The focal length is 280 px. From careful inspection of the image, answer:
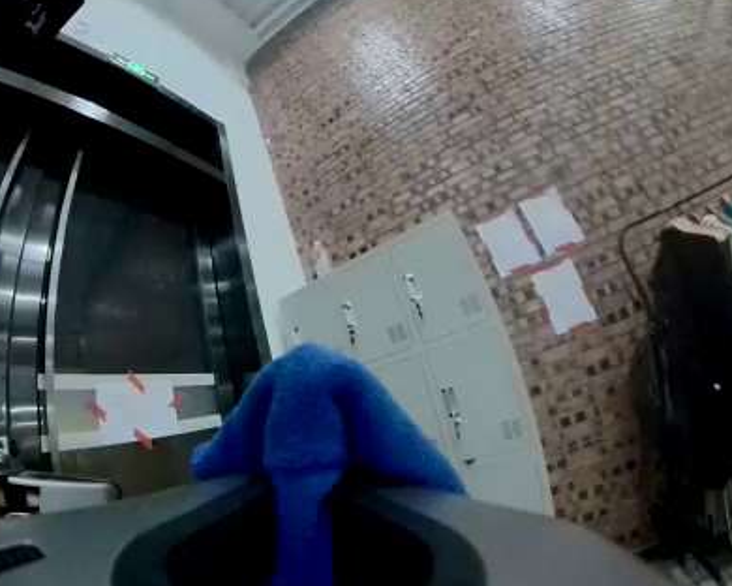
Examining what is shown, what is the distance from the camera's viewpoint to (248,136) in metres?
2.199

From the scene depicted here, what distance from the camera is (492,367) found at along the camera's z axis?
0.954 m

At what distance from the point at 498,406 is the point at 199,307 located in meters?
1.339

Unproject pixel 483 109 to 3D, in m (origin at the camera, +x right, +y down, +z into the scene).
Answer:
(0.739, -1.104, 1.595)

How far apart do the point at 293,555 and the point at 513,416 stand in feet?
3.361

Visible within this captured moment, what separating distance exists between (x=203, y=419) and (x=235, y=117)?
8.091 ft

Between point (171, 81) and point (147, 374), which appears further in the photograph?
point (171, 81)

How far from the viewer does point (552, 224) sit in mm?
1341

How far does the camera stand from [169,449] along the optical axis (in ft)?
2.593

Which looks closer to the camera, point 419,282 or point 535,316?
point 419,282

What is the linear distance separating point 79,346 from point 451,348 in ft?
4.413

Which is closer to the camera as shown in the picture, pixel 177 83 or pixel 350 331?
pixel 350 331

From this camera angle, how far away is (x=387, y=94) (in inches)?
75.19

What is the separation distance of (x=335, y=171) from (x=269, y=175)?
23.49 inches

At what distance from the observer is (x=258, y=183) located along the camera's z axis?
1.940 metres

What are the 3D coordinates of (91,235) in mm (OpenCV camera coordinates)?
(-1122, -285, 843)

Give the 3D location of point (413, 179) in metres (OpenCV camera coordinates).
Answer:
(0.298, -0.680, 1.701)

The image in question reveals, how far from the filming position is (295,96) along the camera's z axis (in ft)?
7.711

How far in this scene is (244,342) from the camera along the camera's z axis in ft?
3.968

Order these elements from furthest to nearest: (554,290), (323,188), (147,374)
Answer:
(323,188) → (554,290) → (147,374)

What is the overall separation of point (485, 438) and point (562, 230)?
1.057m

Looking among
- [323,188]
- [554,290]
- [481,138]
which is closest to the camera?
[554,290]

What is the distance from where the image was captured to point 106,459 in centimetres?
58.0
